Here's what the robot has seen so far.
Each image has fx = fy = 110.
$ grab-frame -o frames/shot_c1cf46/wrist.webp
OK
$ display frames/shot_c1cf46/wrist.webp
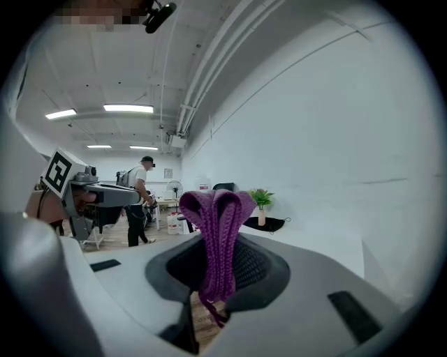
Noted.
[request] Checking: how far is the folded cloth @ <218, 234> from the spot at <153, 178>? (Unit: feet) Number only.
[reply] 18.4
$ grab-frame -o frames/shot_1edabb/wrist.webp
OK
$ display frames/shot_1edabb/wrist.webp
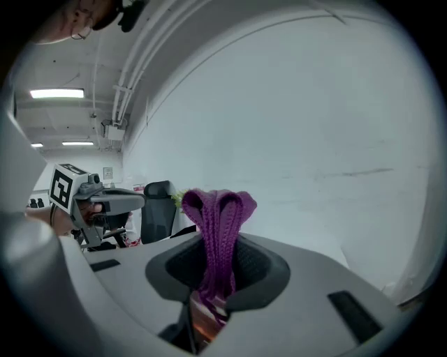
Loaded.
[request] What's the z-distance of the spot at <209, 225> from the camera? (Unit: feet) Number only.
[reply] 0.3
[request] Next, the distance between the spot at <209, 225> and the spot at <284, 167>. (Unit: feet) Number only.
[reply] 1.5
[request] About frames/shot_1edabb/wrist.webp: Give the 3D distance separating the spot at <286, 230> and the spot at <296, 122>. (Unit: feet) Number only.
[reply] 1.6
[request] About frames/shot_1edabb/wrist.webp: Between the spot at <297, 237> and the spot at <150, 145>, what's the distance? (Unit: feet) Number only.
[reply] 5.9
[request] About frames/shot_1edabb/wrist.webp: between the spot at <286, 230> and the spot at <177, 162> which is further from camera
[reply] spot at <177, 162>
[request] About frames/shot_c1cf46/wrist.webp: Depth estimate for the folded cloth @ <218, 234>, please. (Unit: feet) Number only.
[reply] 0.3
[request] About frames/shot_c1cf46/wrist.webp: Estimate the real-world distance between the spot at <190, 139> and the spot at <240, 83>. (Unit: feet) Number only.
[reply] 9.0
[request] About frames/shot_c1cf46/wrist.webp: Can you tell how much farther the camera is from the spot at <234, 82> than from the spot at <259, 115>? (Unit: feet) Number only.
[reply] 1.2
